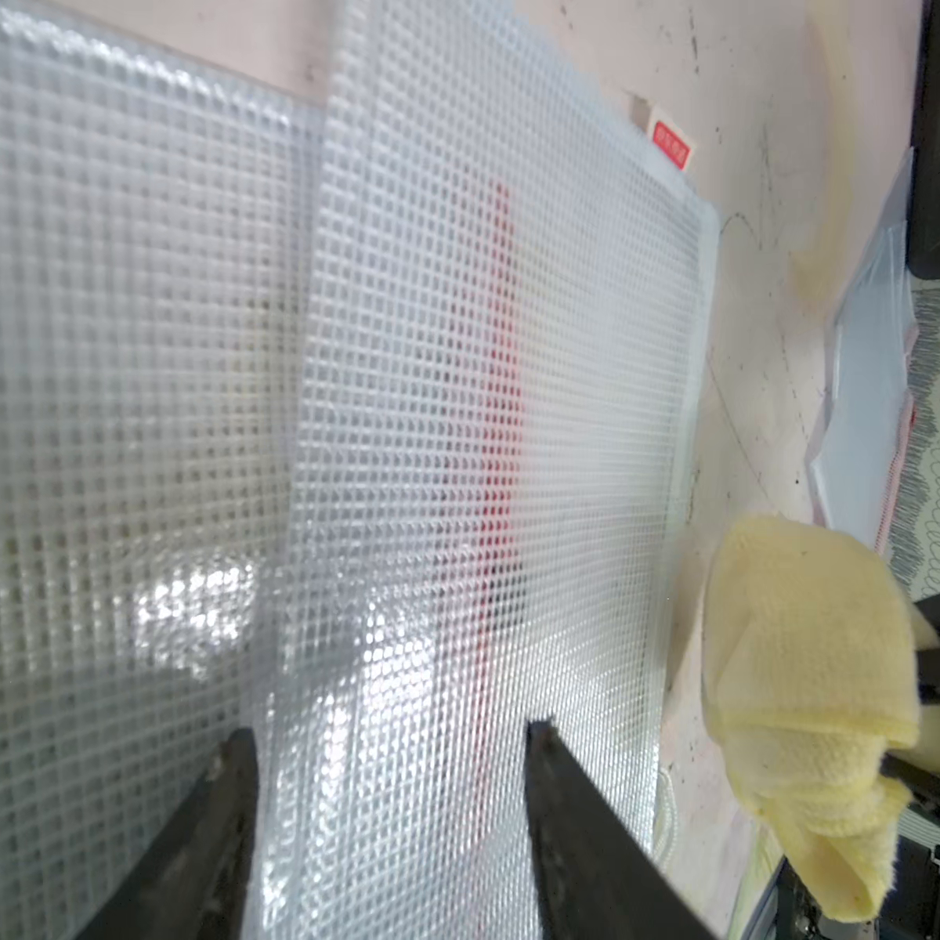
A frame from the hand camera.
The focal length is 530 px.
In real life, the yellow cloth is about 9.7 cm long.
